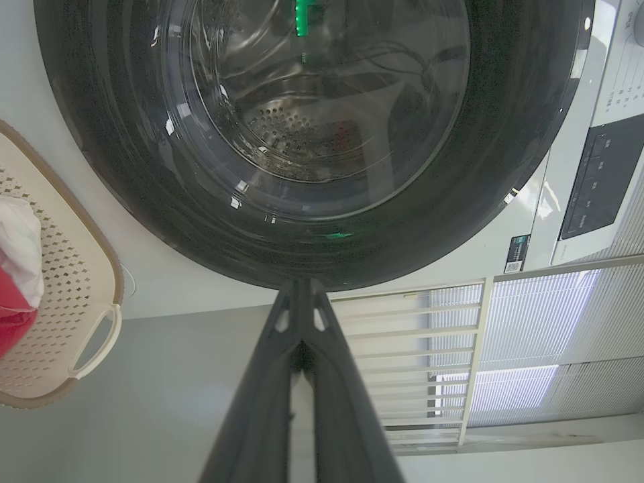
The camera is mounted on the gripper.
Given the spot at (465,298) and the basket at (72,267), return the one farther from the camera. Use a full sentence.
Between the spot at (465,298) and the basket at (72,267), the more distant from the lens is the spot at (465,298).
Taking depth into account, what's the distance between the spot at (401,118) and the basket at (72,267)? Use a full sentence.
The real-world distance between the spot at (401,118) and the basket at (72,267) is approximately 20.1 in.
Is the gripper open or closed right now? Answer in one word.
Closed
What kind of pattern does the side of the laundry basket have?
It is covered in rows of small holes.
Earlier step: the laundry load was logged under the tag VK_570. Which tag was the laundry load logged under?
VK_570
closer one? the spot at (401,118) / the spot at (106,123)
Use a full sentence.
In this photo, of the spot at (401,118) and the spot at (106,123), the one closer to the camera is the spot at (106,123).
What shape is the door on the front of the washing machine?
Round, like a circle
